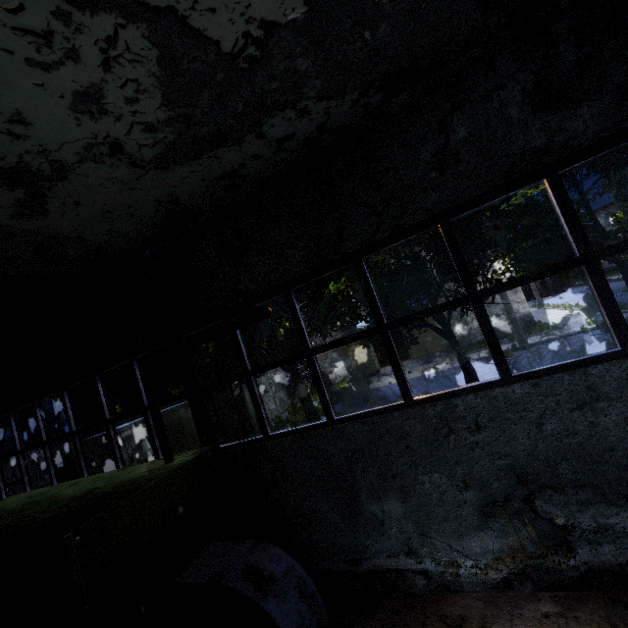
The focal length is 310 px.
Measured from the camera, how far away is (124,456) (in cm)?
1329

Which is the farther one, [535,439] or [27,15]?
[535,439]

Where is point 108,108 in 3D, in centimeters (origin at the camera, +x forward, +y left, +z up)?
(324, 212, 212)

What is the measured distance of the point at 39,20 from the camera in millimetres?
2383

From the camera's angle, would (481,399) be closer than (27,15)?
No

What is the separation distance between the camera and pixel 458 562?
4.40m

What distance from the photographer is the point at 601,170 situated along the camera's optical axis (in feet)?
29.5

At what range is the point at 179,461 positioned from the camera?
4457mm

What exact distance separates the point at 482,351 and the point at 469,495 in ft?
64.8

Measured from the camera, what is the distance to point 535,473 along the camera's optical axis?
4.02m

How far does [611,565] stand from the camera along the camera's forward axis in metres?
3.75

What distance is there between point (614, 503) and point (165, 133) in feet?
22.8

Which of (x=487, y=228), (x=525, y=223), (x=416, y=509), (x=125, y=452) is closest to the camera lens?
(x=416, y=509)

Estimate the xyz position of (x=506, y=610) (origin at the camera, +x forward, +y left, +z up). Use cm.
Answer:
(395, -243, -373)

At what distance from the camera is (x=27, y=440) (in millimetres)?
66188

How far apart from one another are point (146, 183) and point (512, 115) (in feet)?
16.5

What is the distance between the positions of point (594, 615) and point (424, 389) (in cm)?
1363

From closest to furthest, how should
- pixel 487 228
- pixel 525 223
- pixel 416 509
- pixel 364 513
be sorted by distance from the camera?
pixel 416 509 → pixel 364 513 → pixel 525 223 → pixel 487 228

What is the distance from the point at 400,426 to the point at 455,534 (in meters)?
1.61

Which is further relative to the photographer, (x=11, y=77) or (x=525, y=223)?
(x=525, y=223)

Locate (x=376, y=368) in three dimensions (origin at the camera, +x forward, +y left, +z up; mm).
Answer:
(27172, -5392, -4713)

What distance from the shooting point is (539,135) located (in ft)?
12.8

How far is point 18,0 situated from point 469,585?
7.65 m
